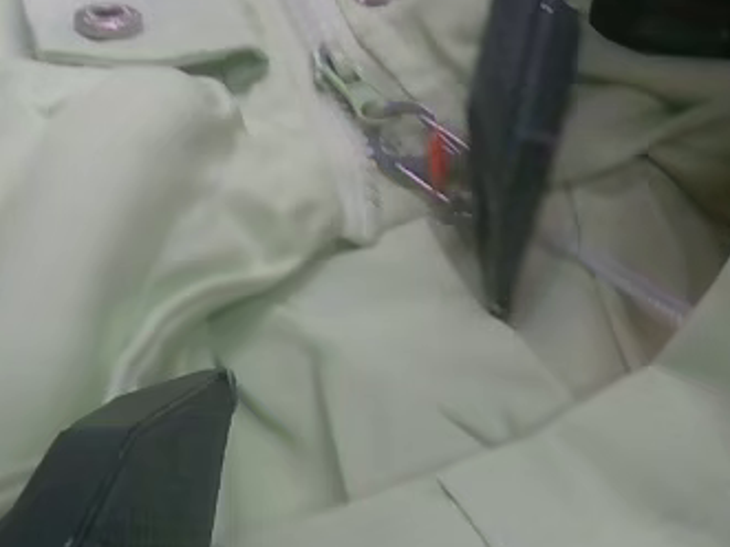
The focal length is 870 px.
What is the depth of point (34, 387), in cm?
9.6
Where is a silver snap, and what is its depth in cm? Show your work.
Position in the image: (104, 20)
Edges: (73, 22), (142, 22)
Apparent size = 142 − 73 = 69 px
Actual size ≈ 1.3 cm
Distance from the camera = focal length × actual size ÷ apparent size = 870 × 1.3 ÷ 69 = 16.4 cm
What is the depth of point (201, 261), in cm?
12.1
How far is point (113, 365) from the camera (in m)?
0.103
